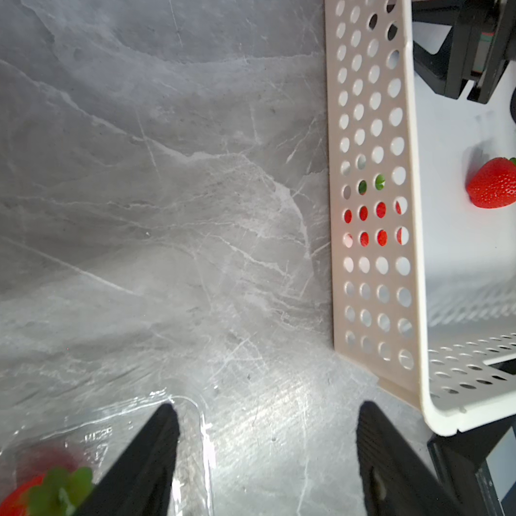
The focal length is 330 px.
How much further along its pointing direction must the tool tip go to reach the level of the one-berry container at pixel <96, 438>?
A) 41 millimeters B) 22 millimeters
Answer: A
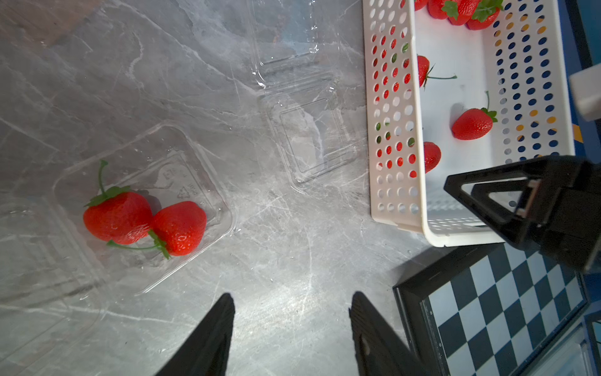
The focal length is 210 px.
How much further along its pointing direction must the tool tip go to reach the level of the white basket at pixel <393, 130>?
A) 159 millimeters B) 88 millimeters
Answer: A
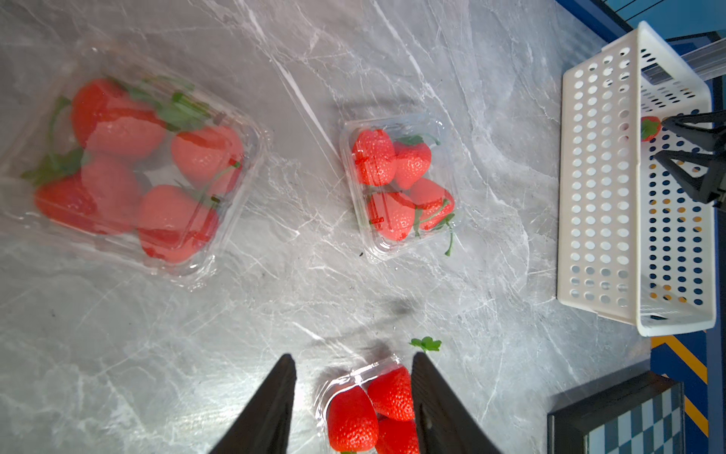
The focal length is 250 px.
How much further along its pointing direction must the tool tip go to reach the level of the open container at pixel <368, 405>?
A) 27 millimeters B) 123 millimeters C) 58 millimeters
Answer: C
